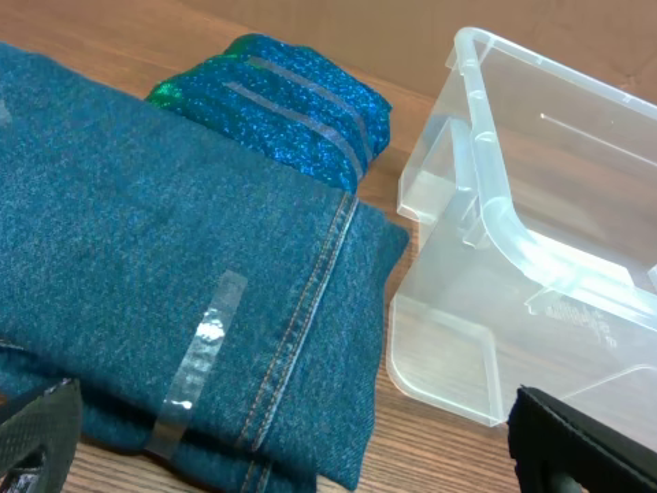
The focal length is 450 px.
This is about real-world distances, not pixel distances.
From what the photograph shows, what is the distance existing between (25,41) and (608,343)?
0.485 meters

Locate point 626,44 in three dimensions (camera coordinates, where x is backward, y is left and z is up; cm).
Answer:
(-55.1, -35.1, 23.9)

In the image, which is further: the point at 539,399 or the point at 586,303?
the point at 586,303

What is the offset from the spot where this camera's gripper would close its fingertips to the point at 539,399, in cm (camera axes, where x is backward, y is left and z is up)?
(0.6, -4.9, 0.4)

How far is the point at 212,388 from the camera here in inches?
6.87

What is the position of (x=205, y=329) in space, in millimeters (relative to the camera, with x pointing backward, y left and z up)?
(-188, 53, -36)

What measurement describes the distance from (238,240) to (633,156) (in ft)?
1.197

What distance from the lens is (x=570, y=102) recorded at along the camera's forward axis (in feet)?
1.253

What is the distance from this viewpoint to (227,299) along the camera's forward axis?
0.661ft

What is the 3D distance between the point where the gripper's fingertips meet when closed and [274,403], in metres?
0.091

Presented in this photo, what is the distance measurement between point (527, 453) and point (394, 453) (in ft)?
0.538

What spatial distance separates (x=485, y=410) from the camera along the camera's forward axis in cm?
26.7

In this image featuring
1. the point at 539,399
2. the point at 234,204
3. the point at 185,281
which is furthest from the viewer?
the point at 234,204

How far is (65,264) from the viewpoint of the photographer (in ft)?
0.599

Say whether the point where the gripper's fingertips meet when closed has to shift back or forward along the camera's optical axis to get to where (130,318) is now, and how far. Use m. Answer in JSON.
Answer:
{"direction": "forward", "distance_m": 0.085}

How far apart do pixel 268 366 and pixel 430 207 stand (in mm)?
240

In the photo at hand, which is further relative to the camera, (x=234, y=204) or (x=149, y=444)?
(x=234, y=204)

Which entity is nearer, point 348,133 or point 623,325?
point 623,325

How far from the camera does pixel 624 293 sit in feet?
0.576

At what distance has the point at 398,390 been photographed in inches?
10.58

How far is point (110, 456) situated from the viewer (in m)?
0.188

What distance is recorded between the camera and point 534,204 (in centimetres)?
44.8

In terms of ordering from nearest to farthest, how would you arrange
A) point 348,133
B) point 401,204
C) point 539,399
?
point 539,399 → point 348,133 → point 401,204

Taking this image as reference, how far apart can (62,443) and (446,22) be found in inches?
23.05

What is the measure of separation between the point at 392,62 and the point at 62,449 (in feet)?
1.911

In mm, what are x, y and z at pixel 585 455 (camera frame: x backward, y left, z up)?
(-74, -41, -34)

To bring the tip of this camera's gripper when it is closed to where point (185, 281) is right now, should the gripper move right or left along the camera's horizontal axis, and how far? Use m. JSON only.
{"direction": "left", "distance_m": 0.057}
